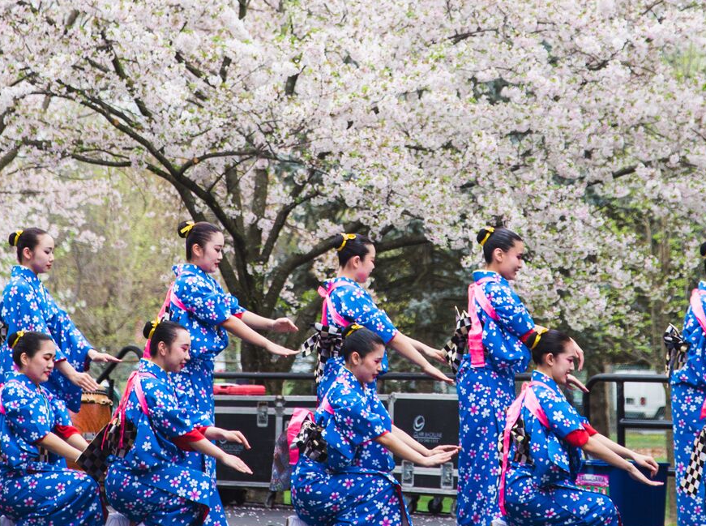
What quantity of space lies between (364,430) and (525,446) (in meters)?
0.87

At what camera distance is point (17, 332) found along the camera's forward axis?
14297mm

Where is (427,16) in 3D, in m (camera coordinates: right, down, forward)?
(0.76, -2.52, 25.77)

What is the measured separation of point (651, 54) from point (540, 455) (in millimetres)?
15606

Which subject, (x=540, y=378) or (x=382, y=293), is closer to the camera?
(x=540, y=378)

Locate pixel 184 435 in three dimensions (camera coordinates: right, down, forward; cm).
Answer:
(-85, 87, 1266)

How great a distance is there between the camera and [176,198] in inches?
1431

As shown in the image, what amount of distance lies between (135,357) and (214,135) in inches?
1056

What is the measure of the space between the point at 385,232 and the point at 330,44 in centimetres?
345

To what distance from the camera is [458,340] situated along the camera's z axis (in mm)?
14033

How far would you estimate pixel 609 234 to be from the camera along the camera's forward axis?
26994 millimetres

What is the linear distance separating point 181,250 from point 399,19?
1502 centimetres

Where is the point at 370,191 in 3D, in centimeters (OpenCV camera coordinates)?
(17, -68, 2419)

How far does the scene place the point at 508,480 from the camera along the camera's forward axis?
12263 mm

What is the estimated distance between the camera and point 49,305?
14.9 meters

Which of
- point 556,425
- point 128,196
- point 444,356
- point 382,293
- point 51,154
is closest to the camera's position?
point 556,425

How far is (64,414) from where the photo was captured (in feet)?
44.9

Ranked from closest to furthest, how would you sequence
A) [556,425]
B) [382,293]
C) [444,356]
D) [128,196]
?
[556,425]
[444,356]
[382,293]
[128,196]

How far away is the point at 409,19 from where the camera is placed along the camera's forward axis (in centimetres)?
2576

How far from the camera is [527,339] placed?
13241 mm

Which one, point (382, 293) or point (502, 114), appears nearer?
point (502, 114)

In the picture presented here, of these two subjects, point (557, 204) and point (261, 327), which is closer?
point (261, 327)

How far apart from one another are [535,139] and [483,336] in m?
12.8
